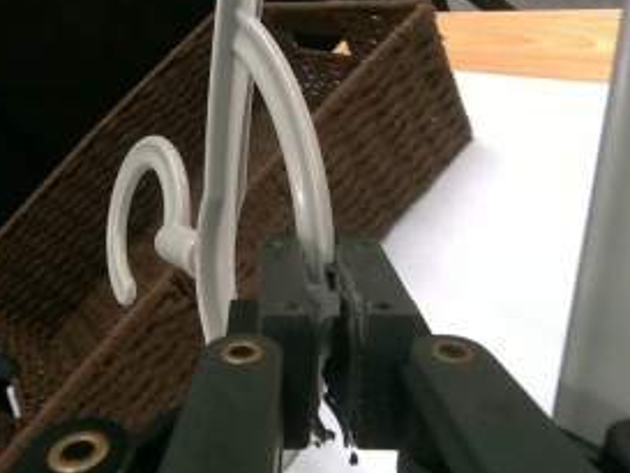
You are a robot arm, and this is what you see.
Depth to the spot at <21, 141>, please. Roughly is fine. 1.04 meters.
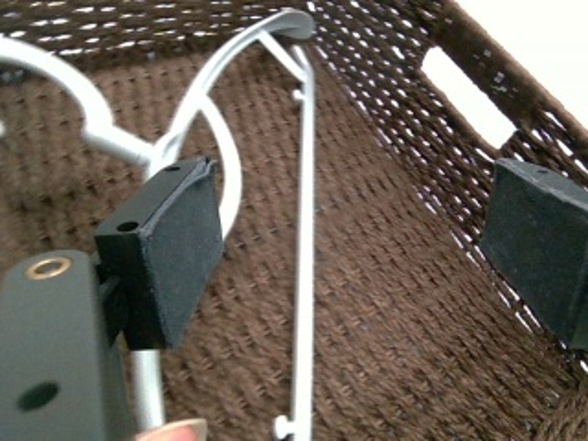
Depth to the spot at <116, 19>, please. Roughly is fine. 0.30 meters.
